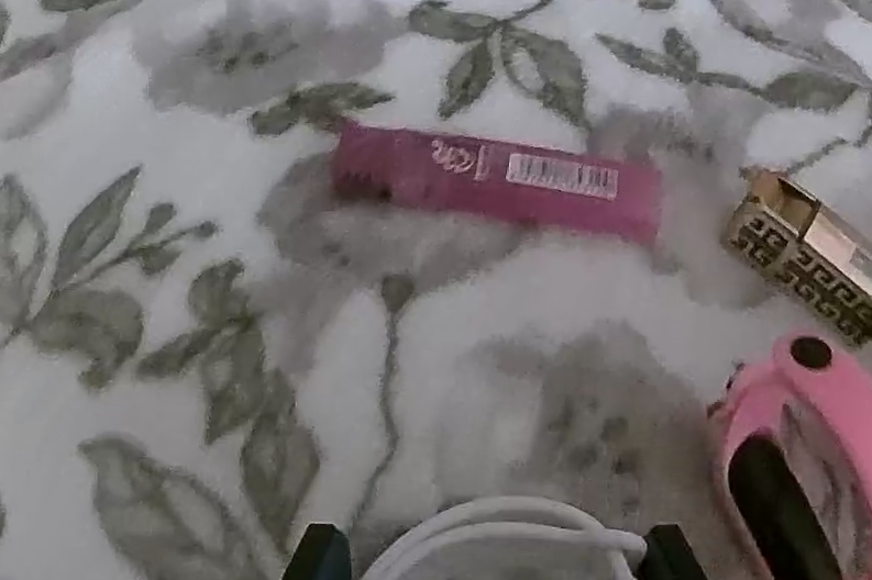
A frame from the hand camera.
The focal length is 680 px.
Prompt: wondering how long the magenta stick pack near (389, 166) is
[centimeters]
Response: 8.1

